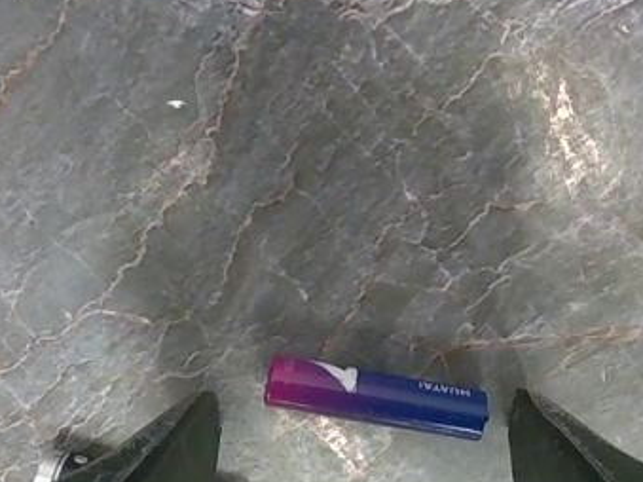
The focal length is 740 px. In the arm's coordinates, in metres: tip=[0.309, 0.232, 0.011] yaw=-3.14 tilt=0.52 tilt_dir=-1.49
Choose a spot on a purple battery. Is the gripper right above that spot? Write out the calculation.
Purple battery: at (306, 386)
Where the gripper would land: (361, 412)
Error right in the picture ≈ -0.010 m
Error up in the picture ≈ 0.008 m
Picture right, in the arm's axes = (cos(yaw), sin(yaw)) = (cos(-3.14), sin(-3.14)) = (-1.000, -0.002)
Picture up, in the arm's axes = (-sin(yaw), cos(yaw)) = (0.002, -1.000)
Move = error right × picture right + error up × picture up = -0.010 × (-1.000, -0.002) + 0.008 × (0.002, -1.000) = (0.010, -0.008) m
Goal = tip + move = (0.309, 0.232) + (0.010, -0.008) = (0.319, 0.224) m
Length of the move = √(0.010² + (-0.008)²) = 0.013 m
Lined up (within 0.02 m)? 0.013 < 0.02, so yes
